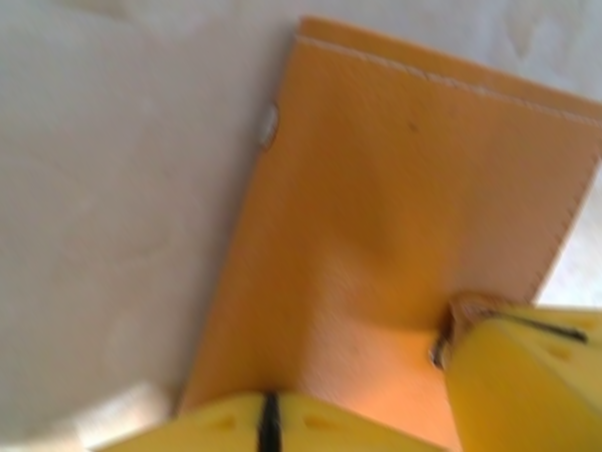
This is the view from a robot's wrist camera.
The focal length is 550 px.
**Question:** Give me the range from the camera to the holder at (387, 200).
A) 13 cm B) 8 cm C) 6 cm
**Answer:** B) 8 cm

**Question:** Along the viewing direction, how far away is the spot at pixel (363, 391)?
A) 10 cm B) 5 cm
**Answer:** A) 10 cm

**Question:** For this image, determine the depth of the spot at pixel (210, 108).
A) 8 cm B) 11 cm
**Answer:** A) 8 cm

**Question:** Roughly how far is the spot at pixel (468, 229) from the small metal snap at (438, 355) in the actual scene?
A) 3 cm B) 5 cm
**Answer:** A) 3 cm

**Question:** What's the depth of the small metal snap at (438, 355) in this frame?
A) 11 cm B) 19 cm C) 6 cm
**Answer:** A) 11 cm

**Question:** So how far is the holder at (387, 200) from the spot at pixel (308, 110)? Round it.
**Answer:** 2 cm

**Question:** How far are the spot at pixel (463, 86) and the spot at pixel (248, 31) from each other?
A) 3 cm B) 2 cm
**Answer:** A) 3 cm

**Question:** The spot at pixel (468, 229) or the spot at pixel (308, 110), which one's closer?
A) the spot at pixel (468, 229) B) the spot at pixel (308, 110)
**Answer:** B) the spot at pixel (308, 110)

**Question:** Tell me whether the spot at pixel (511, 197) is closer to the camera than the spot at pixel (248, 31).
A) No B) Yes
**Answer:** A) No

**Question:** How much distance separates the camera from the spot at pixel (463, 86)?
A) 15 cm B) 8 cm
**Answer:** B) 8 cm

